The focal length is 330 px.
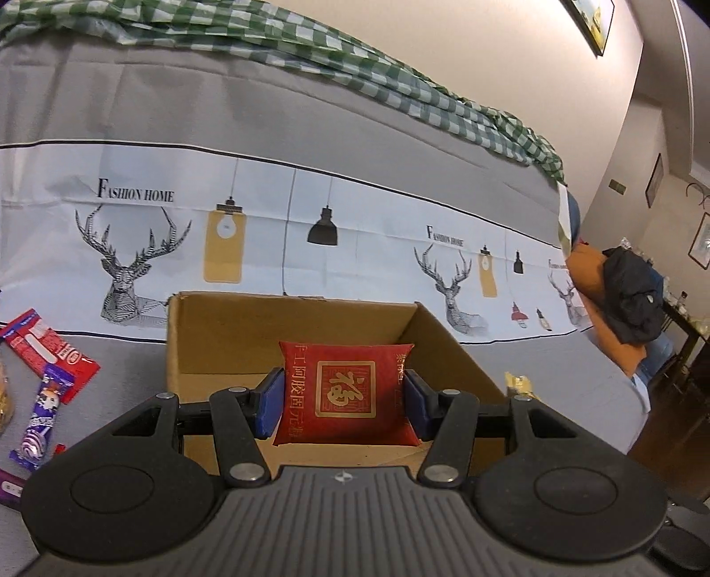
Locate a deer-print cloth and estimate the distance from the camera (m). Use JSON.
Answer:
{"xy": [311, 227], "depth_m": 0.553}

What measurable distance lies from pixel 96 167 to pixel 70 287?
6.99 inches

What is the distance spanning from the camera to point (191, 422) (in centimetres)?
8.6

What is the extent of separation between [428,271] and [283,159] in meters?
0.372

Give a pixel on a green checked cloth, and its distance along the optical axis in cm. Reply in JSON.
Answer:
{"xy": [311, 49], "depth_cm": 44.5}

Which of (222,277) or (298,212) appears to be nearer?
(222,277)

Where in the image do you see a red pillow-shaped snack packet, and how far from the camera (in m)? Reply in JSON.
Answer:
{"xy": [346, 393], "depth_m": 0.142}

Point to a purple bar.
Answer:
[42, 415]

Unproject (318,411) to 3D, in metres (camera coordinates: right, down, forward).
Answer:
(-0.012, 0.051, 0.139)

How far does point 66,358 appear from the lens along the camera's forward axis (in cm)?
25.8

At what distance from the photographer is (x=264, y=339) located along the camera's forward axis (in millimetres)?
324

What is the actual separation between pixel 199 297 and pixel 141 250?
254mm

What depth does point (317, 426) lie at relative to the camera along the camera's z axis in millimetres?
137

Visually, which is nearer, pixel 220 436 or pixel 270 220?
pixel 220 436

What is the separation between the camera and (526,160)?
0.850 metres

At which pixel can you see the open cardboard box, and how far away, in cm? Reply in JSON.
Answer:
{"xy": [289, 320], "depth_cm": 32.2}

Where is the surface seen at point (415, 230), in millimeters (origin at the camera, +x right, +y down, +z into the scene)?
(143, -136, 665)

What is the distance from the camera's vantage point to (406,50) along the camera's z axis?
25.73 inches

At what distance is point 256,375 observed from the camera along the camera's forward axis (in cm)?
35.0

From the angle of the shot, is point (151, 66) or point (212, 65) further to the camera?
point (212, 65)

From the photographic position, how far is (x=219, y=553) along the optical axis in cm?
3.8

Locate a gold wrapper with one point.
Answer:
[519, 384]
